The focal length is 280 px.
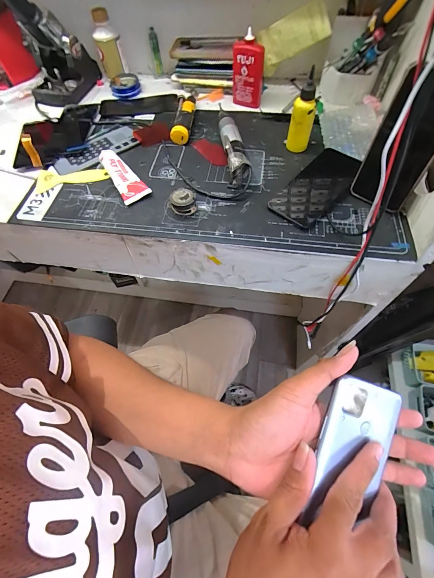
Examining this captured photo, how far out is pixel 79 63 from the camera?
560 millimetres

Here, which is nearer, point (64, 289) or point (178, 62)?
point (178, 62)

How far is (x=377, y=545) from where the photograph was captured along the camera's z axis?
0.207 metres

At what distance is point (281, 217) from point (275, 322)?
0.808m

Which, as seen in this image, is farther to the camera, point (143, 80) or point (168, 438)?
point (143, 80)

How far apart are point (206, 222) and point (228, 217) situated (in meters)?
0.036

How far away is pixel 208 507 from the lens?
1.416 ft

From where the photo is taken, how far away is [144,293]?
1.205m

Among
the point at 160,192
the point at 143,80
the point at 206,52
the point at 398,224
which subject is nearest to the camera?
the point at 398,224

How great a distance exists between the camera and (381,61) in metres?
0.490

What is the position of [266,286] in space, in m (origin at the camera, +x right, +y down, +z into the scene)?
(0.085, -0.004, 0.480)

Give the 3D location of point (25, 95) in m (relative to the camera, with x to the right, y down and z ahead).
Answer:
(-0.379, -0.384, 0.561)

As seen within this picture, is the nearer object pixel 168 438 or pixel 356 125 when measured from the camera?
pixel 168 438

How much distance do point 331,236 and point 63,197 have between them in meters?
0.418

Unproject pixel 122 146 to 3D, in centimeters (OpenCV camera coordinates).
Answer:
(-16.9, -25.6, 50.7)

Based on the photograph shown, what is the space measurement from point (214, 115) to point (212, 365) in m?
0.502

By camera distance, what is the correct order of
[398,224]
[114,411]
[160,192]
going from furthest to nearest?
[160,192], [398,224], [114,411]

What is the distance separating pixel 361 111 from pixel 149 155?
386mm

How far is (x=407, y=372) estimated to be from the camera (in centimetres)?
73.7

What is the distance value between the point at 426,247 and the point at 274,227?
19.2 cm

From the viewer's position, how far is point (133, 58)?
24.15 inches

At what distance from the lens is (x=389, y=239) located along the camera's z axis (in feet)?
1.328

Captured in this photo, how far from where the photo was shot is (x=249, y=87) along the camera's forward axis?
0.546 m
